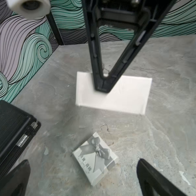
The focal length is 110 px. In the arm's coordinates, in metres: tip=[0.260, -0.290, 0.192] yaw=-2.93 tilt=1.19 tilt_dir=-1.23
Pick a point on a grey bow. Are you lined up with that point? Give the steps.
Grey bow: pixel (97, 149)
Spot straight below the gripper: (110, 184)
Offset right in the image ≈ -0.014 m
Offset up in the image ≈ 0.055 m
Image right, in the arm's axes = (cos(yaw), sin(yaw)) = (cos(-2.93), sin(-2.93)) = (-0.978, -0.210)
Image up, in the arm's axes = (-sin(yaw), cos(yaw)) = (0.210, -0.978)
Move = offset right × image right + offset up × image up = -0.014 × (-0.978, -0.210) + 0.055 × (0.210, -0.978) = (0.025, -0.051) m
Target = tip + move = (0.260, -0.290) + (0.025, -0.051) = (0.285, -0.341) m
Length of the move = √(0.025² + (-0.051)²) = 0.057 m
Lined up (within 0.02 m)? 0.057 ≥ 0.02, so no
